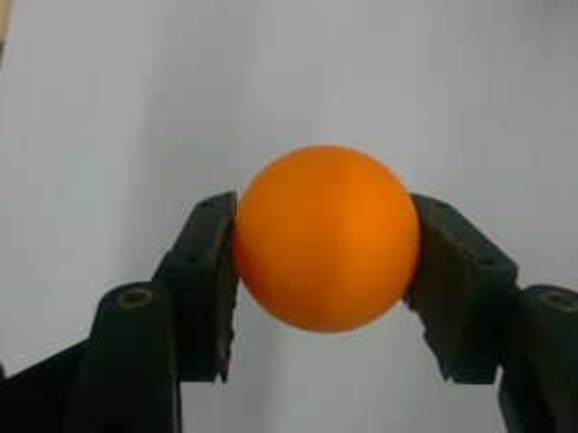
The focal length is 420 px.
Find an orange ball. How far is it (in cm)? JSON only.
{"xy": [326, 224], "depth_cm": 7.2}
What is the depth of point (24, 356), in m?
0.287
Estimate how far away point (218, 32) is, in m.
0.282
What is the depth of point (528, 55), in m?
0.237
